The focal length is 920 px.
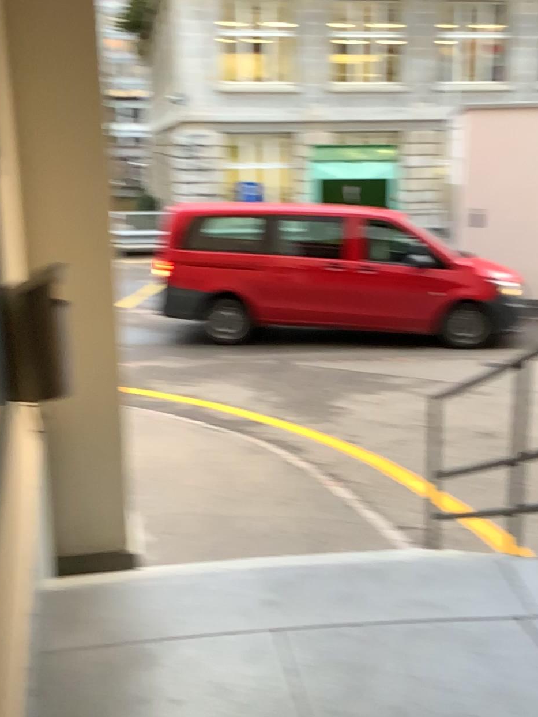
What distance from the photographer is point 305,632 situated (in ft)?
9.12

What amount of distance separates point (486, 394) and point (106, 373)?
1992 millimetres

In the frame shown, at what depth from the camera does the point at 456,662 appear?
2590mm

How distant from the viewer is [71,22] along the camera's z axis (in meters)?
4.42

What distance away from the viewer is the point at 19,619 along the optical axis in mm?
1937

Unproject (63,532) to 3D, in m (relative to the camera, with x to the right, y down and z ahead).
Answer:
(-1.10, 0.94, 4.96)

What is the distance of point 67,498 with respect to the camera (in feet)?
16.0

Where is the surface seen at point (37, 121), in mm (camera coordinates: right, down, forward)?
(-1122, -1145, 4469)

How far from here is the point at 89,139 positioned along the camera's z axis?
15.1 ft

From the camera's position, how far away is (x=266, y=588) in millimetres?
3073

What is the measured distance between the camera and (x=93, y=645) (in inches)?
108

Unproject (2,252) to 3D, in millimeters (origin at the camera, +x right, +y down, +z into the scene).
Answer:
(-883, -354, 3064)

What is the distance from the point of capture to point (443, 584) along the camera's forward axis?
3.08 meters

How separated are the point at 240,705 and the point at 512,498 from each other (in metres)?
2.05
